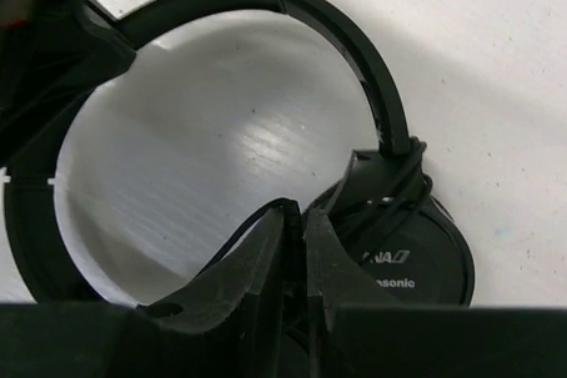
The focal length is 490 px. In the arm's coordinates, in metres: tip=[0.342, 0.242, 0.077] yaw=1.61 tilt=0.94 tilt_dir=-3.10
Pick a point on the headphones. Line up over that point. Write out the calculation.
Headphones: pixel (392, 227)
Spot straight below the gripper: (304, 213)
Offset right in the image ~ 0.034 m
Offset up in the image ~ -0.003 m
Image right, in the arm's axes = (cos(yaw), sin(yaw)) = (cos(1.61), sin(1.61)) = (-0.039, 0.999)
Image up, in the arm's axes = (-sin(yaw), cos(yaw)) = (-0.999, -0.039)
Move = offset right * image right + offset up * image up = 0.034 * (-0.039, 0.999) + (-0.003) * (-0.999, -0.039) = (0.002, 0.034) m
Goal = tip + move = (0.342, 0.242) + (0.002, 0.034) = (0.344, 0.276) m
Length of the move = sqrt(0.002**2 + 0.034**2) = 0.034 m
Lined up before the move (within 0.02 m)? 0.034 >= 0.02, so no
